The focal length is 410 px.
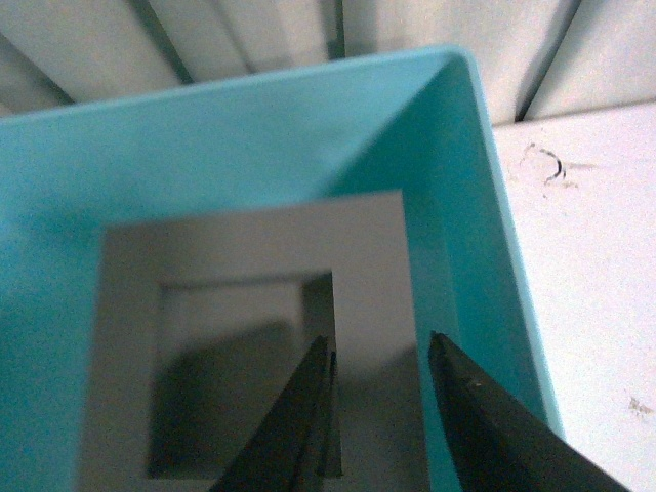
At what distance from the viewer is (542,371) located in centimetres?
10.9

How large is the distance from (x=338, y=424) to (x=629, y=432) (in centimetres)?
17.7

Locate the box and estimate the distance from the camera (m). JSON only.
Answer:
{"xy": [205, 133], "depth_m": 0.206}

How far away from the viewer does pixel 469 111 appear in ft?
0.521

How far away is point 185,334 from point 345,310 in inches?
1.84

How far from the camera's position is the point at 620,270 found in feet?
0.734

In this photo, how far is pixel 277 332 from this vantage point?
0.111 m

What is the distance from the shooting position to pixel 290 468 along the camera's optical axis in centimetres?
6.2

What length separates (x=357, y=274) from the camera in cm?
10.4

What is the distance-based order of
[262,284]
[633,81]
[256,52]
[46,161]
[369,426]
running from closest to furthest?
[369,426]
[262,284]
[256,52]
[46,161]
[633,81]

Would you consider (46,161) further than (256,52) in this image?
Yes

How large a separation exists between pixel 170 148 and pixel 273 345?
0.487 ft

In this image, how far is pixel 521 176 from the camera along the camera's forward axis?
258mm

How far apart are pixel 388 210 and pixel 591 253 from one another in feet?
0.595

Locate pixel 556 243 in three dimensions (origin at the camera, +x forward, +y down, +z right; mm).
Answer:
(237, -4, 133)

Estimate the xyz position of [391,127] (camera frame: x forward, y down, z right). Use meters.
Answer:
(0.203, -0.061, 0.031)

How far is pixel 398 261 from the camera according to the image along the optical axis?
10.3 cm

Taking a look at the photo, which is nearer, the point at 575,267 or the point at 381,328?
the point at 381,328
